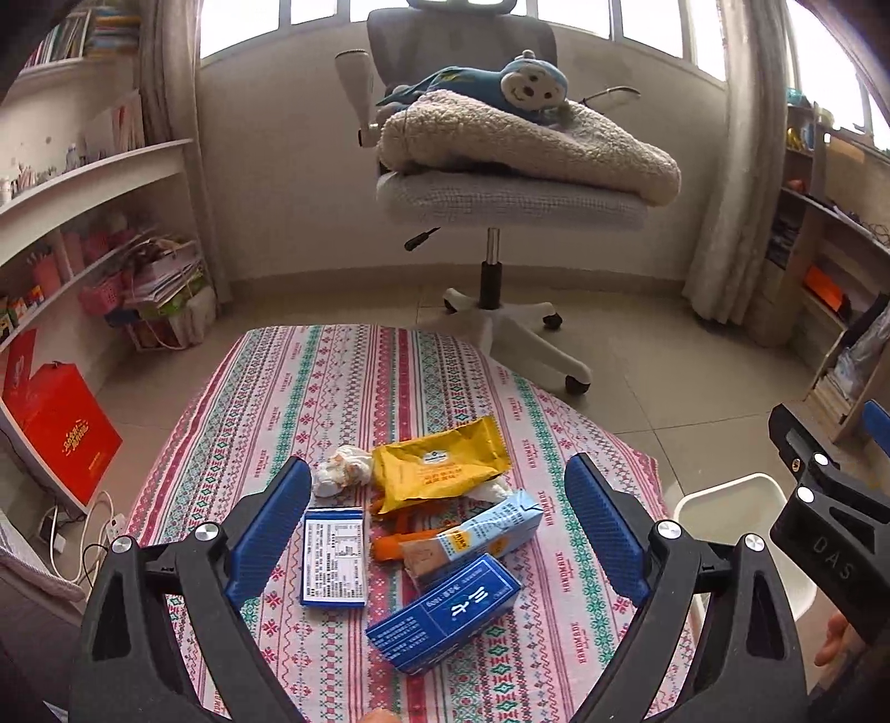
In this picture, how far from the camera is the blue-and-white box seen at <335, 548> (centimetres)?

26.5 centimetres

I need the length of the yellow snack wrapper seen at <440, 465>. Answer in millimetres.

129 millimetres

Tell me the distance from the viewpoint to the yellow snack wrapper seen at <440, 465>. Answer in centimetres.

32.4 centimetres

